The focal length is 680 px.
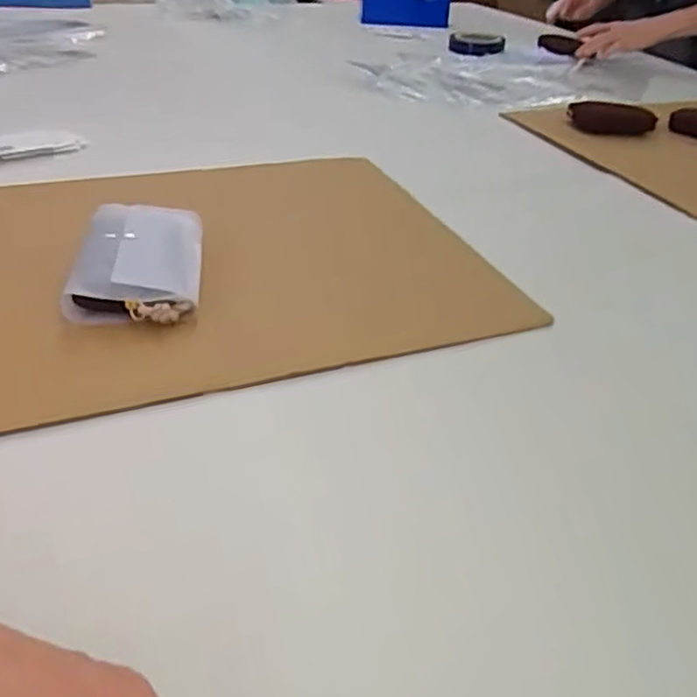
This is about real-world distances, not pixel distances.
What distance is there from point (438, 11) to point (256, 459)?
4.421 feet

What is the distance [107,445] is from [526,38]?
4.065ft

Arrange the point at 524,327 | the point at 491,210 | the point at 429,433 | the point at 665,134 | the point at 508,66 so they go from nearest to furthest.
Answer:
the point at 429,433 → the point at 524,327 → the point at 491,210 → the point at 665,134 → the point at 508,66

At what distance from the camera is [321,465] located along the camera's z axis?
460mm

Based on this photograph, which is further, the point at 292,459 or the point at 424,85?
the point at 424,85

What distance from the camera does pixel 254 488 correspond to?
0.448 m

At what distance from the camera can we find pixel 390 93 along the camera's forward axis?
100.5 cm

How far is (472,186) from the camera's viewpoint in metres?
0.835

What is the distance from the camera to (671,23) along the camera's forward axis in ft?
3.999

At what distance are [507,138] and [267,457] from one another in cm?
64.1

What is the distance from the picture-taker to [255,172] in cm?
74.8

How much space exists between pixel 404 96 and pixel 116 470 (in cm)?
76.5

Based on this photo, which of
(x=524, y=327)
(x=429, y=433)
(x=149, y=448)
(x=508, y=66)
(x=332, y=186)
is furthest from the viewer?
(x=508, y=66)

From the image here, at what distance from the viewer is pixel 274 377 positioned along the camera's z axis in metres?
0.463

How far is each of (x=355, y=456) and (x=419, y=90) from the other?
732 millimetres

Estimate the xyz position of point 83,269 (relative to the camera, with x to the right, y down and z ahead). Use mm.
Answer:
(-188, -56, 485)

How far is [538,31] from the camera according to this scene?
1.359m

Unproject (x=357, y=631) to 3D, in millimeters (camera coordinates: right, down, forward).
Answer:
(6, 182, 438)

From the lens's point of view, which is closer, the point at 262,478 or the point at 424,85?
the point at 262,478

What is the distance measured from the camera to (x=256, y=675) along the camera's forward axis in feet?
1.396

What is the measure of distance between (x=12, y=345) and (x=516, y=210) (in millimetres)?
557

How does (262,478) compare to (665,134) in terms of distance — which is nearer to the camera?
(262,478)

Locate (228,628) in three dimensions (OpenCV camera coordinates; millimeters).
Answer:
(-75, 175, 427)
